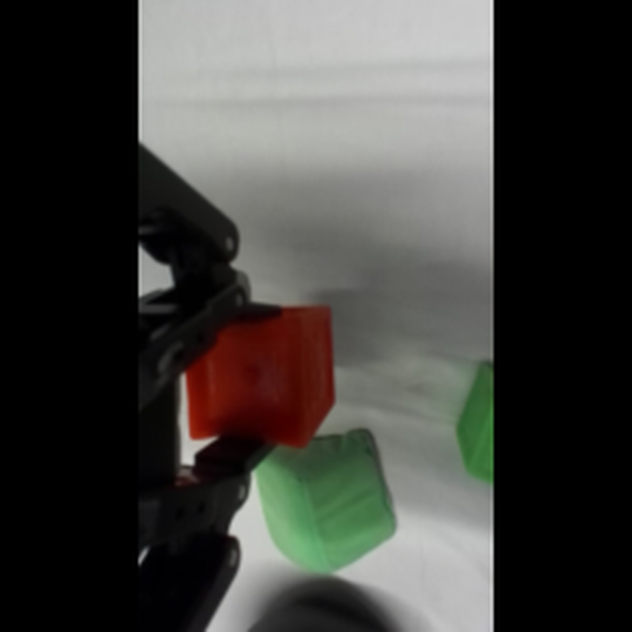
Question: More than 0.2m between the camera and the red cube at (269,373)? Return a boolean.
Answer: False

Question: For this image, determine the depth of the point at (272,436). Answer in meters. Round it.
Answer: About 0.14m.

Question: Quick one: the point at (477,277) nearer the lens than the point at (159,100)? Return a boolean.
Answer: True

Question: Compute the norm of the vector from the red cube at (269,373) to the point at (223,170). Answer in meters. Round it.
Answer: About 0.20m.

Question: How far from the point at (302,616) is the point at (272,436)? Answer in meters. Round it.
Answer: About 0.23m.

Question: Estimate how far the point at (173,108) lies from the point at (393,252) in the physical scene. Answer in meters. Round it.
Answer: About 0.21m.

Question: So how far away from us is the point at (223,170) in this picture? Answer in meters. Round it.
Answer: About 0.27m.

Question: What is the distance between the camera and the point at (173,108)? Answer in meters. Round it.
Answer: About 0.28m.

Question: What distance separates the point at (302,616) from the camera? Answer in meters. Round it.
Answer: About 0.27m.

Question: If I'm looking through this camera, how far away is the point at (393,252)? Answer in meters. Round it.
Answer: About 0.24m.

